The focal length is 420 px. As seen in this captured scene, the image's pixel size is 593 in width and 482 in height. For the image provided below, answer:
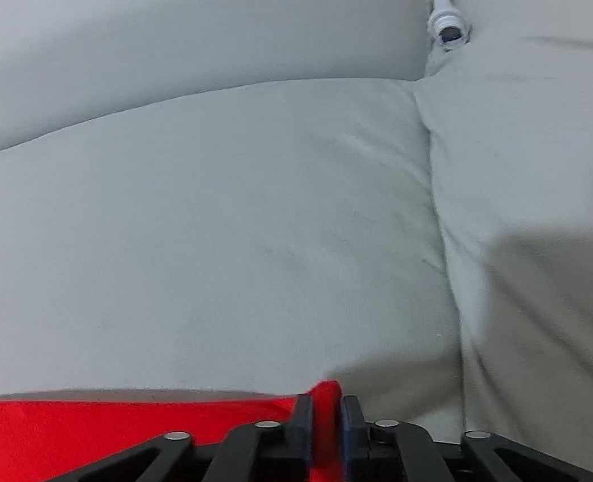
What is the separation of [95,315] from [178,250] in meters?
0.061

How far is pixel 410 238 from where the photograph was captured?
23.3 cm

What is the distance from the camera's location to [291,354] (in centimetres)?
18.6

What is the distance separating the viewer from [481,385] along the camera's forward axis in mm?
167

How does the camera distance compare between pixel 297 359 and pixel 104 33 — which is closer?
pixel 297 359

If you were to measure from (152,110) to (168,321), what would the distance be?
23.8cm

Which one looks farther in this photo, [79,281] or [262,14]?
[262,14]

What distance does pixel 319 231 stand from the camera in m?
0.234

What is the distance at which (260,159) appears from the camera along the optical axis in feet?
0.932

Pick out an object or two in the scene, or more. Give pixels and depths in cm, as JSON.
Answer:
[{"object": "grey sofa seat cushion", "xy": [192, 225], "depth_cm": 24.9}]

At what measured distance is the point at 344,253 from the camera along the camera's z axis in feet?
0.734

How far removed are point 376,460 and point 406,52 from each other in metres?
0.364

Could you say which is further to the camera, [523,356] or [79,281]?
[79,281]

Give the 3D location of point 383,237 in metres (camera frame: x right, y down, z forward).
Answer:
(0.048, -0.002, 0.231)

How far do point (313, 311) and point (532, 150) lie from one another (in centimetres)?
15.2

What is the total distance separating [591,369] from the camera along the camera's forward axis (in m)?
0.132

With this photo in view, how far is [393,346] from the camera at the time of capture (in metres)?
0.187

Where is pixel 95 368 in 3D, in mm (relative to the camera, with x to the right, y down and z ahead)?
(-105, 61, 190)
